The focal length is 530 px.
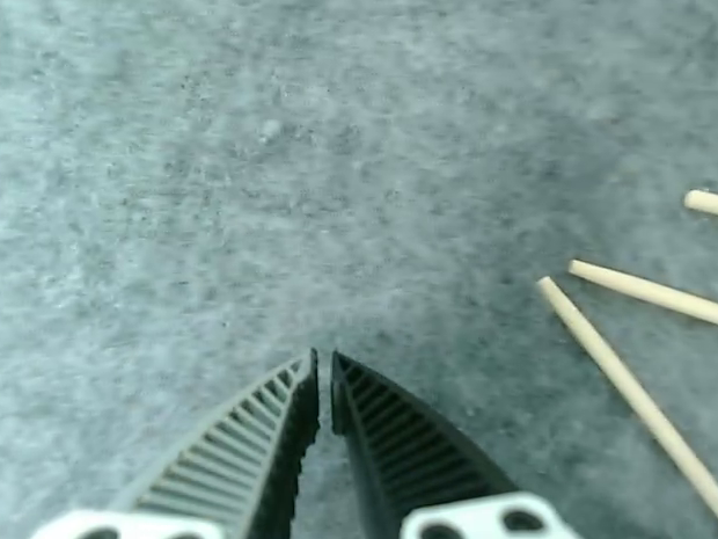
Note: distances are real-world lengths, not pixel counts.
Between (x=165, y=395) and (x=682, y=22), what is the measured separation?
0.17m

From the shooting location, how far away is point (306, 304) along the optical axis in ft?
0.43

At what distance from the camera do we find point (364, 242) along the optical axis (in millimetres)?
135

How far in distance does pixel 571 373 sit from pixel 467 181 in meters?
0.06

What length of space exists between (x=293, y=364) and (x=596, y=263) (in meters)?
0.08

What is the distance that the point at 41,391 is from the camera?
12.3 centimetres

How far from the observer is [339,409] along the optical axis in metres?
0.11

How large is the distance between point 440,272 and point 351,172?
3.5 cm

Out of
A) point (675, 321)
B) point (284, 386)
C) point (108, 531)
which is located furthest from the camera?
point (675, 321)

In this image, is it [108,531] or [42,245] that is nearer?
[108,531]

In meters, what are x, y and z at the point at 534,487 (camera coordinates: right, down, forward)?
(0.044, 0.054, 0.133)

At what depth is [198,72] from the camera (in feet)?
0.44

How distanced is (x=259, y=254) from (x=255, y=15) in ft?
0.21

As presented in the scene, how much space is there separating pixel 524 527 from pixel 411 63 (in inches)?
4.49

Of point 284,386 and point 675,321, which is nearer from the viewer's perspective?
point 284,386

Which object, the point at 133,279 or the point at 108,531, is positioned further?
the point at 133,279

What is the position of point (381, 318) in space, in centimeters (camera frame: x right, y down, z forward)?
(0.6, 1.2, 13.3)

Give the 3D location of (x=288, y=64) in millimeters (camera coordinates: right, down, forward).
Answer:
(-18, -54, 138)

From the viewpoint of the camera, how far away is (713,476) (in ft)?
0.45

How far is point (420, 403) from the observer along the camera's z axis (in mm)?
104

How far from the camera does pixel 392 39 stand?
14.2 centimetres

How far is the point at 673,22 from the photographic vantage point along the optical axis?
0.490 ft

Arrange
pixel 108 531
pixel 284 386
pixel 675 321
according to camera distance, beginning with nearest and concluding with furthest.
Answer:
1. pixel 108 531
2. pixel 284 386
3. pixel 675 321
